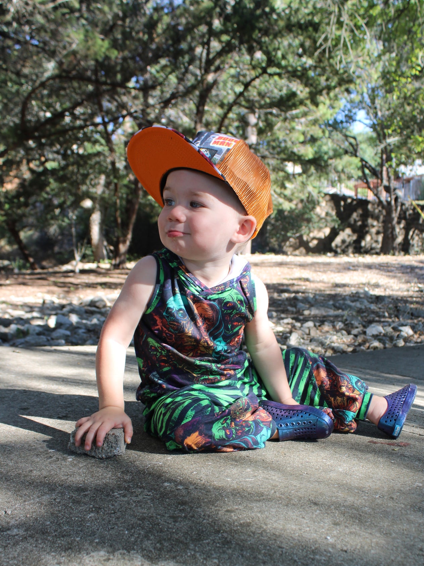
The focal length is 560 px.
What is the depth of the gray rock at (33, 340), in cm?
454.3
